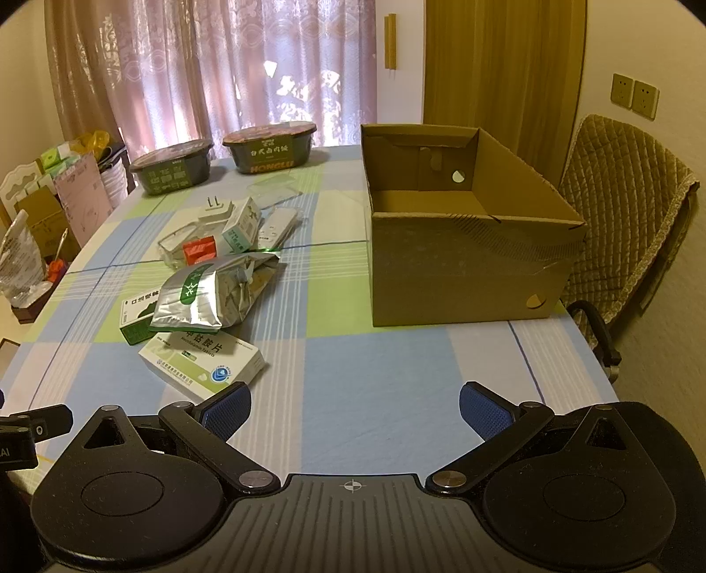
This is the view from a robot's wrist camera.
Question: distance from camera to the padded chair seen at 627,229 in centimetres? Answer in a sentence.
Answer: The padded chair seen at 627,229 has a depth from the camera of 54.9 cm.

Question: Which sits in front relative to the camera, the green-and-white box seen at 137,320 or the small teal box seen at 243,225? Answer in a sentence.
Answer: Of the two, the green-and-white box seen at 137,320 and the small teal box seen at 243,225, the one nearest the camera is the green-and-white box.

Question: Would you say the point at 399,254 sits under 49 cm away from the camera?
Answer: yes

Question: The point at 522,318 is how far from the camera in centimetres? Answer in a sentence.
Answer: In camera coordinates, the point at 522,318 has a depth of 33.7 cm.

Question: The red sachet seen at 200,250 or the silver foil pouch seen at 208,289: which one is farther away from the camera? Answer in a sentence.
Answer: Of the red sachet seen at 200,250 and the silver foil pouch seen at 208,289, the more distant from the viewpoint is the red sachet.

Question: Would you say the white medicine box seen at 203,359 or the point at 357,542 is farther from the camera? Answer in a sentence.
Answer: Of the white medicine box seen at 203,359 and the point at 357,542, the one with the larger depth is the white medicine box seen at 203,359.

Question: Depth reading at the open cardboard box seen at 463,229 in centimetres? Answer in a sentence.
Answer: The open cardboard box seen at 463,229 is at a depth of 25.9 cm.

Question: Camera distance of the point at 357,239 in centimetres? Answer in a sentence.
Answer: The range from the camera to the point at 357,239 is 46.4 cm.

